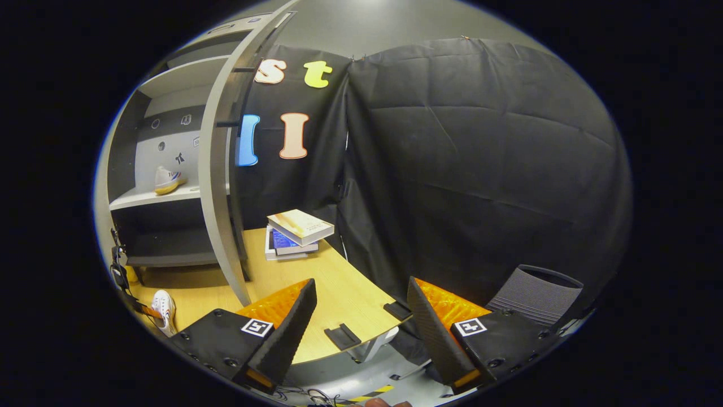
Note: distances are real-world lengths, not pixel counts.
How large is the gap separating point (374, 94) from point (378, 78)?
0.396 feet

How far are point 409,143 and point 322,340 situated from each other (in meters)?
0.828

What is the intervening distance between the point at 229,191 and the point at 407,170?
25.54 inches

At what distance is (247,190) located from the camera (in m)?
0.771

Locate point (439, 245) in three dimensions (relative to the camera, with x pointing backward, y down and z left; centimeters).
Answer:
(-69.7, 18.3, -32.7)

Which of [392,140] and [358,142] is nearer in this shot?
[392,140]

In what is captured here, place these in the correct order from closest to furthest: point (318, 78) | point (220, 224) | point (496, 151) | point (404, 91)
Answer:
point (220, 224) < point (496, 151) < point (404, 91) < point (318, 78)

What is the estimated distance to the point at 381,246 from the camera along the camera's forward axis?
0.973m

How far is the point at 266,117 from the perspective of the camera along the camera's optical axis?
705 mm

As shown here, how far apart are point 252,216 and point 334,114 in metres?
0.816

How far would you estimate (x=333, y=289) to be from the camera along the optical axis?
0.523 meters

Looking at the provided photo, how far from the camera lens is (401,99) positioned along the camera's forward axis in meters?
0.666

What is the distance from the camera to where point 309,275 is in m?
0.566

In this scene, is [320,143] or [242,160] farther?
[320,143]

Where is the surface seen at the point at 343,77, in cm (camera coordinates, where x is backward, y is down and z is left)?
(-90.5, -98.2, 12.4)

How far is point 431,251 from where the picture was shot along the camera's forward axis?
2.395 feet

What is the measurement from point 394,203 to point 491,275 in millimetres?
576

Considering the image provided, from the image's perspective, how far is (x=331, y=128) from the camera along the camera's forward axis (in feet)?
3.186

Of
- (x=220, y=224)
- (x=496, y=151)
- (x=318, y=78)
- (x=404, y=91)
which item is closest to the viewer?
(x=220, y=224)

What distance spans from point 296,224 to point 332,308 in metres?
0.406

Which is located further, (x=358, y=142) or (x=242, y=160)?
(x=358, y=142)

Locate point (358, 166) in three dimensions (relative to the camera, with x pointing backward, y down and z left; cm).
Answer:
(-97.2, -25.6, 2.2)

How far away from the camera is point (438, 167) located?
63.4cm
